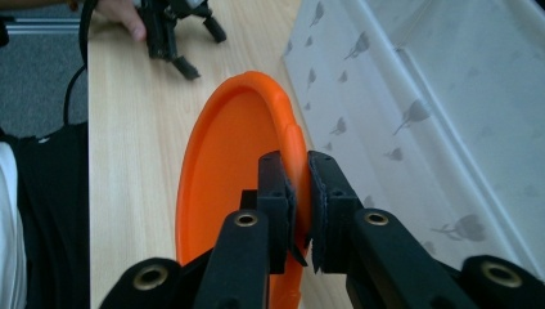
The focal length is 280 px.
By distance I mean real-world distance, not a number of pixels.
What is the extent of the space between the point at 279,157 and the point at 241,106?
0.291 ft

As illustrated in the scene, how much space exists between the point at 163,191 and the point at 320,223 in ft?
0.977

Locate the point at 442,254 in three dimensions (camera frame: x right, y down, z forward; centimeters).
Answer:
(13.4, 7.7, 21.6)

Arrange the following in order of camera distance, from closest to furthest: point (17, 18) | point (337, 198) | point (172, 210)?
1. point (337, 198)
2. point (172, 210)
3. point (17, 18)

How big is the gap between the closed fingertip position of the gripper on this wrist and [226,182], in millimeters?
101

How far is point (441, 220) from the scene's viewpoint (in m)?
0.215

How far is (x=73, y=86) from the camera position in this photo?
1.033 metres

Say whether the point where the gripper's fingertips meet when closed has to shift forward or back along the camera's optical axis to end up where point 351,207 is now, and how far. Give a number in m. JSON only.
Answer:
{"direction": "back", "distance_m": 0.035}

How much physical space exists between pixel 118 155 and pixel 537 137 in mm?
558

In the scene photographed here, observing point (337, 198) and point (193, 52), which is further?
point (193, 52)

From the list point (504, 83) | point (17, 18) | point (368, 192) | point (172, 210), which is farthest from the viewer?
point (17, 18)

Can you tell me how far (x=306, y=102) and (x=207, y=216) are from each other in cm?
24.9

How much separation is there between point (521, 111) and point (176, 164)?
484 millimetres

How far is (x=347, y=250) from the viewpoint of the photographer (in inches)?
3.15

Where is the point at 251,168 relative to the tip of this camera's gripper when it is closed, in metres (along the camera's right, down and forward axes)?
(-0.022, 0.000, 0.068)

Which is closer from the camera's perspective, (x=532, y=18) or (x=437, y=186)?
(x=437, y=186)

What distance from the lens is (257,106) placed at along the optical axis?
6.80 inches

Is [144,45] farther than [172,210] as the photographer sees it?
Yes

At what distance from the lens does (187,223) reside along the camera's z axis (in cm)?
24.6

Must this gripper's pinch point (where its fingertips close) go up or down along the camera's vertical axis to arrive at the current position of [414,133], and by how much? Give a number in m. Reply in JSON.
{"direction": "up", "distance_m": 0.026}

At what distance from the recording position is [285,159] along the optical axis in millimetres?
103

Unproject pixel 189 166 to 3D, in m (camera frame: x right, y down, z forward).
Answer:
(-0.071, 0.010, 0.241)

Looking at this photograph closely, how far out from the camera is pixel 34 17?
3.641 feet

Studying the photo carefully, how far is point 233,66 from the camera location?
0.446 metres

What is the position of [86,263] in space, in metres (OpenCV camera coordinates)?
(-0.261, 0.153, 0.391)

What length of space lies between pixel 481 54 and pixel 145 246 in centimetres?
54.7

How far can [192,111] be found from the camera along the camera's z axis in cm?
39.5
